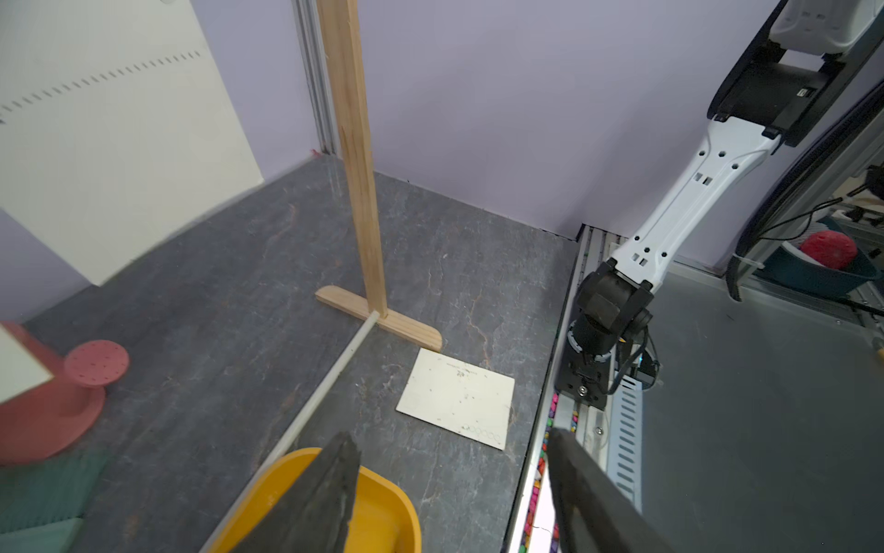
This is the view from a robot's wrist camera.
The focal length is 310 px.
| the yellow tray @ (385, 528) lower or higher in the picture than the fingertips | Lower. |
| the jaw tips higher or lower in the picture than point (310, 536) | Higher. |
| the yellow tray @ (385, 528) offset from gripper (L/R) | Left 62 mm. |
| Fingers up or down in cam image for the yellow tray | Down. |
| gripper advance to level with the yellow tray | 111 mm. |
